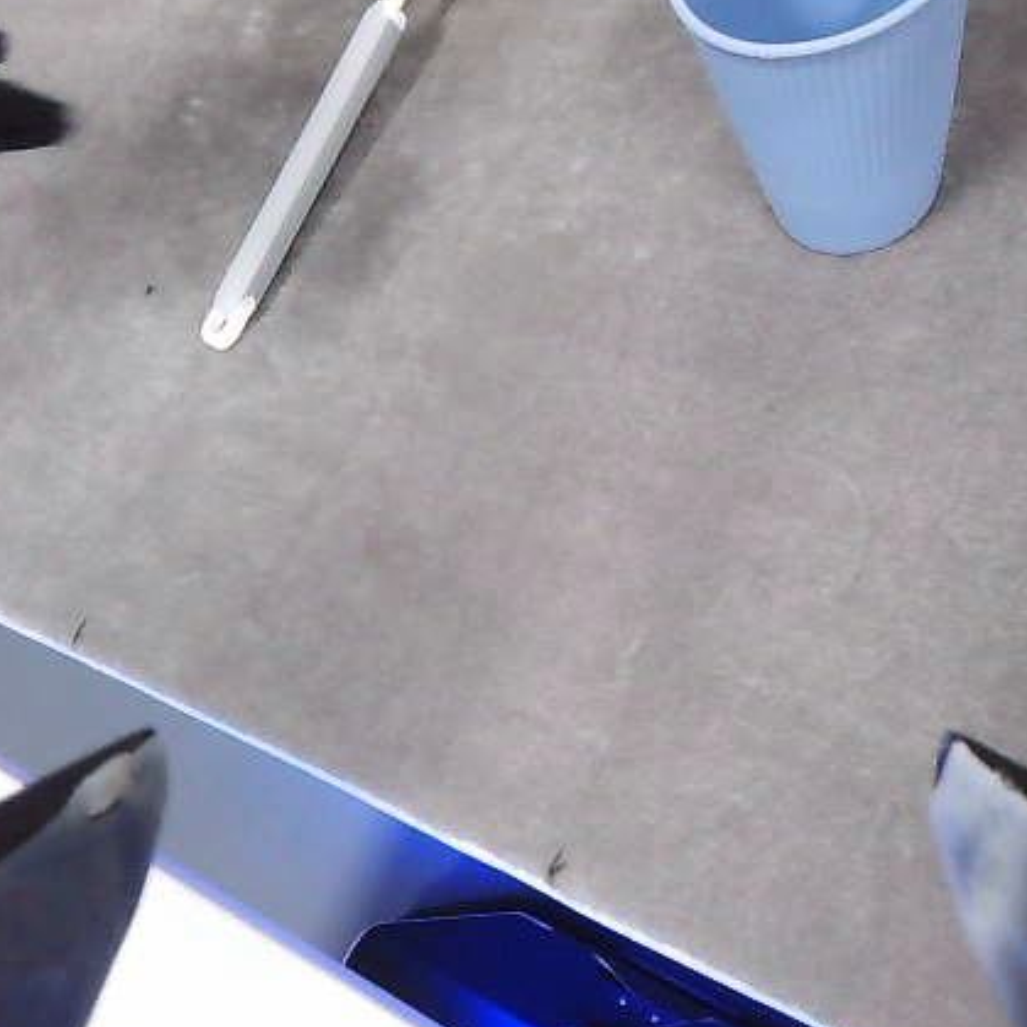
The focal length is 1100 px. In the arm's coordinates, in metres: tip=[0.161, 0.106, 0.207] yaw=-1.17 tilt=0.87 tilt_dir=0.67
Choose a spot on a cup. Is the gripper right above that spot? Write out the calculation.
Cup: pixel (834, 57)
Going straight down, the gripper lands at: (769, 944)
Error right in the picture ≈ 0.047 m
Error up in the picture ≈ 0.201 m
Picture right, in the arm's axes = (cos(yaw), sin(yaw)) = (cos(-1.17), sin(-1.17)) = (0.390, -0.921)
Picture up, in the arm's axes = (-sin(yaw), cos(yaw)) = (0.921, 0.390)
Move = error right × picture right + error up × picture up = 0.047 × (0.390, -0.921) + 0.201 × (0.921, 0.390) = (0.203, 0.035) m
Target = tip + move = (0.161, 0.106) + (0.203, 0.035) = (0.364, 0.141) m
Length of the move = √(0.203² + 0.035²) = 0.206 m
Lined up (within 0.02 m)? 0.206 ≥ 0.02, so no
